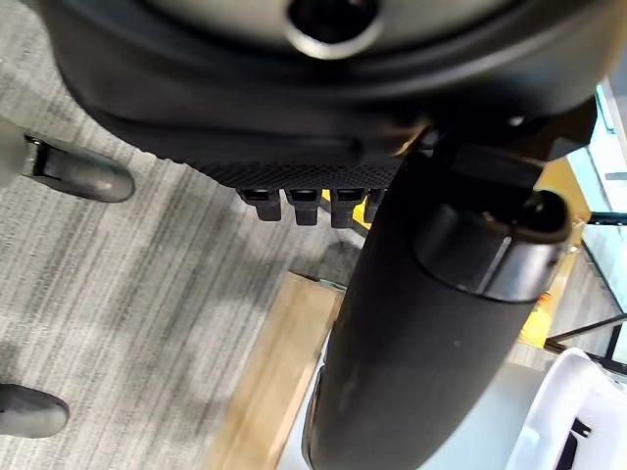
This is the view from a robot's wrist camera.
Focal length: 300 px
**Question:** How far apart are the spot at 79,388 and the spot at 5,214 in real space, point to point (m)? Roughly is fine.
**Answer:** 0.27 meters

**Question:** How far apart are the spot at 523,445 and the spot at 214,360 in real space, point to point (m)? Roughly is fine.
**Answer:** 0.49 meters

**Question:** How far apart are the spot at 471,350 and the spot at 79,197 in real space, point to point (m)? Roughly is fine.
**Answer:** 0.54 meters

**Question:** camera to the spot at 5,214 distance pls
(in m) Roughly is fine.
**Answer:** 0.39 meters

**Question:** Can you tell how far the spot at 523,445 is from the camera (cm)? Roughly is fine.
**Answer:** 23 centimeters

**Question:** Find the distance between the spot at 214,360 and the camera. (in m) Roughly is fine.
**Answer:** 0.55 meters

